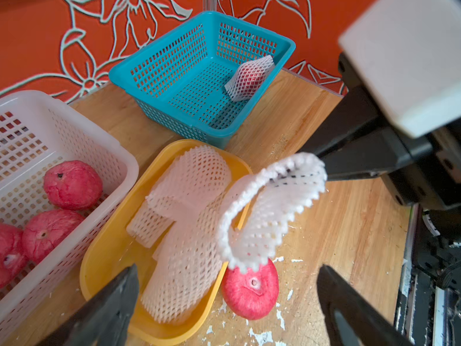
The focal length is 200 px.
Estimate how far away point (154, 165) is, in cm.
28.9
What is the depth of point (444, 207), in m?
0.10
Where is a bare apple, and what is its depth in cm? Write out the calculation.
Pixel: (250, 292)
Endpoints: (223, 297), (279, 286)
Size in the image = sqrt((279 - 223)^2 + (297 - 286)^2) = 57 px
Actual size ≈ 7.7 cm
Distance = focal length * actual size / size in the image = 200 * 7.7 / 57 = 27.0 cm
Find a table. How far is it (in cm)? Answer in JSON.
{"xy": [348, 231], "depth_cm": 34.0}
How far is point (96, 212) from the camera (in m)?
0.24
